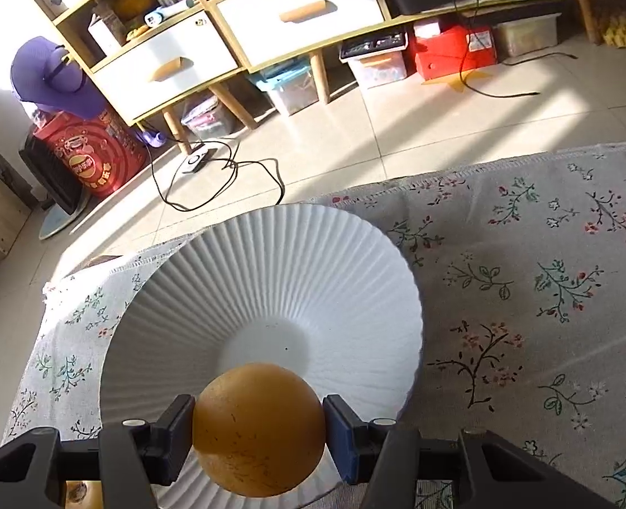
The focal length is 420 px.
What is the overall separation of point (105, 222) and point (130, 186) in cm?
15.2

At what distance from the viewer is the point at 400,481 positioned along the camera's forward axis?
0.068m

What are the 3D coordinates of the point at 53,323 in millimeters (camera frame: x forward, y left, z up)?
(368, 269, -66)

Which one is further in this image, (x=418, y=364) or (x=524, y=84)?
(x=524, y=84)

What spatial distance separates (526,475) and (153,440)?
3.47 inches

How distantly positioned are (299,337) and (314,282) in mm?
36

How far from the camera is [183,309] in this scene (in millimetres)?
281

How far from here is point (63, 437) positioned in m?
0.265

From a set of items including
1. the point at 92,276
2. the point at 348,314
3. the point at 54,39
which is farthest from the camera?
the point at 54,39

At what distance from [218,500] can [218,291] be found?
0.148 meters

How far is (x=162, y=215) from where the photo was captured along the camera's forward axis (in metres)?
1.046

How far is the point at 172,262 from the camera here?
29.5cm

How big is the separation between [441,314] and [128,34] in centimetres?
107.2

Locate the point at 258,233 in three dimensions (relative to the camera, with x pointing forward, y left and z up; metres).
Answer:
(0.291, 0.038, 0.015)

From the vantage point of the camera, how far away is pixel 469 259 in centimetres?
25.1

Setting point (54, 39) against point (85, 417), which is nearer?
point (85, 417)

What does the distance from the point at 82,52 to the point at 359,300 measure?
42.95 inches

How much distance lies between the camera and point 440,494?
0.167 meters

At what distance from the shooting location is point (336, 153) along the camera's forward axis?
94.3cm

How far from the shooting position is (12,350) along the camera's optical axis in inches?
38.24

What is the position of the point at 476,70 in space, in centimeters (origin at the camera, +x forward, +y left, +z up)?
(97.8, -44.5, 49.8)

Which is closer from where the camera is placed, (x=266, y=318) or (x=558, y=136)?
(x=266, y=318)

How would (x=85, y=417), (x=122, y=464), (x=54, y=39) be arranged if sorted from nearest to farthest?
(x=122, y=464) < (x=85, y=417) < (x=54, y=39)
